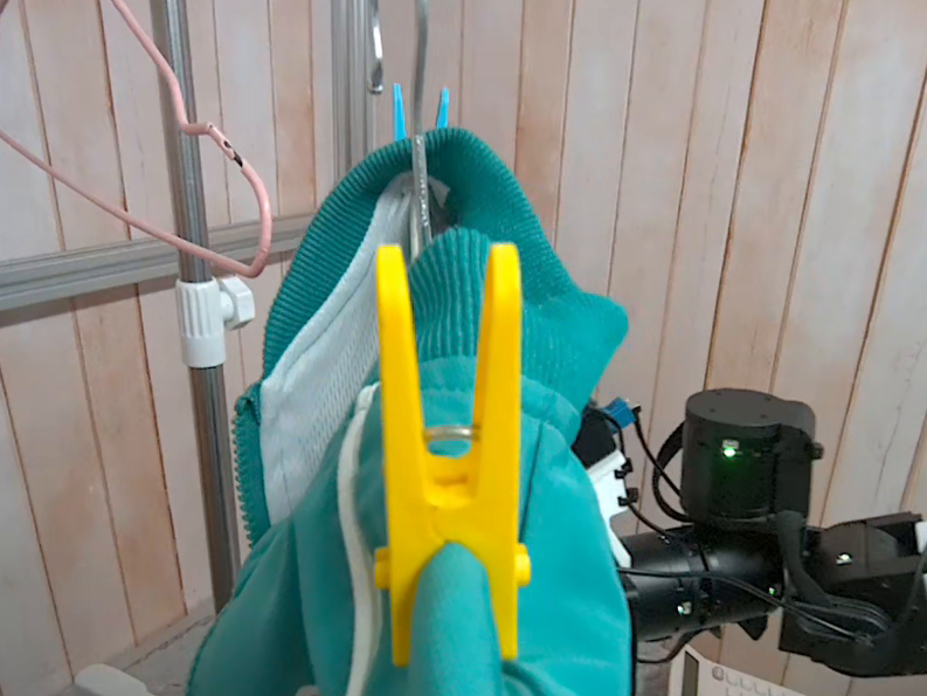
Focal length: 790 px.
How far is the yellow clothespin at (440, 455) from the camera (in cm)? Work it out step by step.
Real size ≈ 1.7 cm
Edges: (384, 456), (520, 454)
Size in pixels = √((520 − 384)² + (456 − 454)²) = 136 px
Depth = focal length × real size ÷ size in pixels = 790 × 1.7 ÷ 136 = 9.9 cm
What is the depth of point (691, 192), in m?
0.77
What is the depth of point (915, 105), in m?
0.66
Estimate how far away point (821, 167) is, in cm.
70.6
